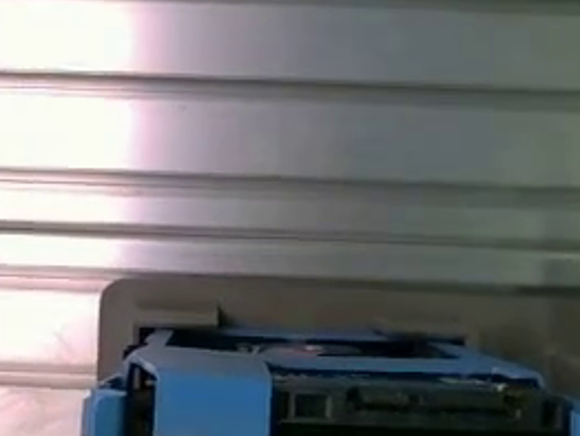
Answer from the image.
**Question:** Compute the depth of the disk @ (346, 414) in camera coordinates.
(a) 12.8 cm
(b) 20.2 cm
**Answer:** (b) 20.2 cm

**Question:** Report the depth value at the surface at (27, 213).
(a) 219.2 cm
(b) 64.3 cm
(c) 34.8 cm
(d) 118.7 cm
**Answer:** (c) 34.8 cm

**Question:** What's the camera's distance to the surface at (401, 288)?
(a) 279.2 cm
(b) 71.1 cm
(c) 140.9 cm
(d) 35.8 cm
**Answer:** (d) 35.8 cm

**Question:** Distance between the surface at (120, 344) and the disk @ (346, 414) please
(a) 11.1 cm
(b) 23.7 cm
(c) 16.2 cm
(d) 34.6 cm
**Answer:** (c) 16.2 cm

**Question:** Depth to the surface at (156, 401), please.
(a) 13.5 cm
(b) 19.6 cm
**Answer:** (b) 19.6 cm

